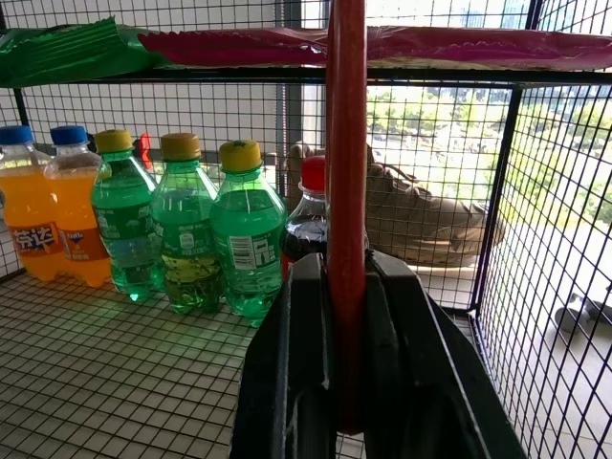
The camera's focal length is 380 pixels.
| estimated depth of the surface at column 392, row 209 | 18 in |
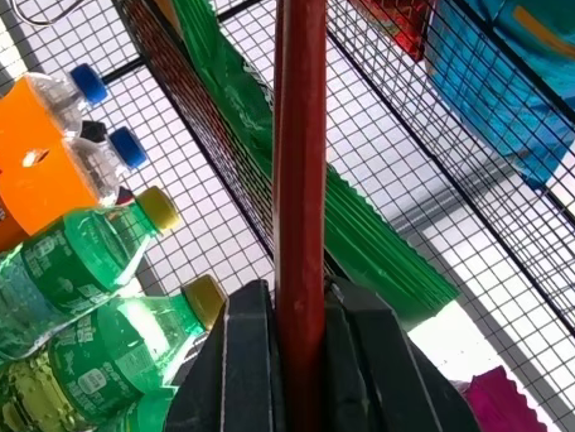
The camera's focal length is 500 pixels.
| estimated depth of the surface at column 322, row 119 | 3 in |
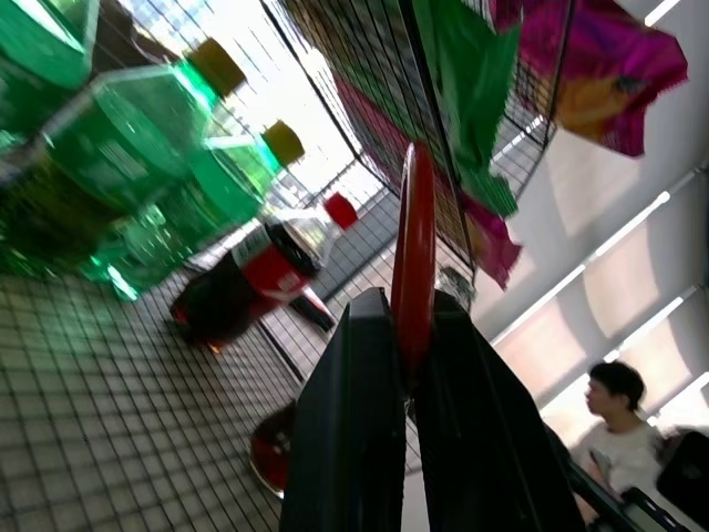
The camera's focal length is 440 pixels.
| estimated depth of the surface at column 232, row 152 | 11 in |
